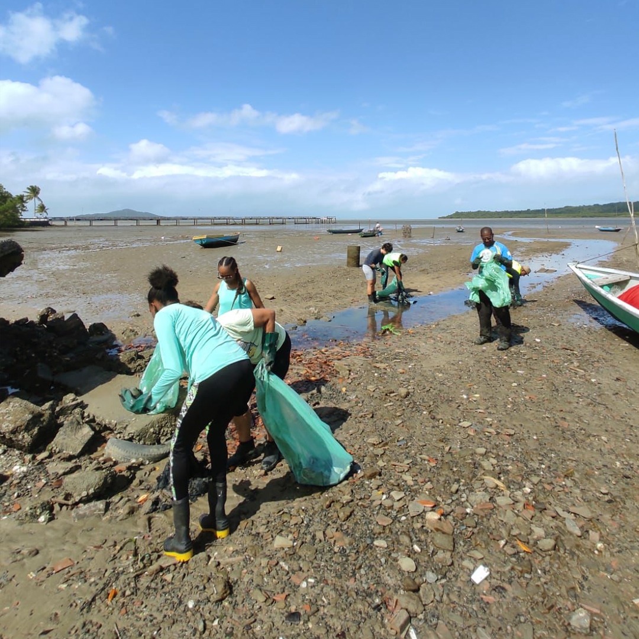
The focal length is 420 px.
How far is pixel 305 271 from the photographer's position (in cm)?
1839

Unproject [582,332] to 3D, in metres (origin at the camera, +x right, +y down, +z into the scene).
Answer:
(5.25, 0.25, 8.47)

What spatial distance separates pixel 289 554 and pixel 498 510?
5.44 feet

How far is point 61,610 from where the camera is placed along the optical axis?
259 cm

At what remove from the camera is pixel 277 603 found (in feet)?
8.52

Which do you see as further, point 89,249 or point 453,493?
point 89,249

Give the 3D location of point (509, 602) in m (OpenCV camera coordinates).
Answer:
(1.15, 1.70, 2.56)

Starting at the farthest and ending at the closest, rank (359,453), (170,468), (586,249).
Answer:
(586,249)
(359,453)
(170,468)

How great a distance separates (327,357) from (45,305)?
9341mm

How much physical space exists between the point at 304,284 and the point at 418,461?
11.5m

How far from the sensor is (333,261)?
2241 centimetres

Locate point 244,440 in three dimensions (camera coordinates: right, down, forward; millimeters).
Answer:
(-743, 1192, 4180)

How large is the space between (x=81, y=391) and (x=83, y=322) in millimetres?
4870

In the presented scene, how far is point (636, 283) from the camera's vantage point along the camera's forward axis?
32.8 ft

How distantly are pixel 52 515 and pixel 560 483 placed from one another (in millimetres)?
4286

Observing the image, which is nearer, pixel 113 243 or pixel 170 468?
pixel 170 468

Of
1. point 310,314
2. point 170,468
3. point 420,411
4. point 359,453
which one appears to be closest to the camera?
point 170,468

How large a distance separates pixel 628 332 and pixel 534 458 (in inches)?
243

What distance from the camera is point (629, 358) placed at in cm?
693

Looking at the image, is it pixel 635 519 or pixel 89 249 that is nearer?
pixel 635 519

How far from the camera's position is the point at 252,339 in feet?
12.8

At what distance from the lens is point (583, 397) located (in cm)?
536

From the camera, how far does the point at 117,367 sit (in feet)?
21.8
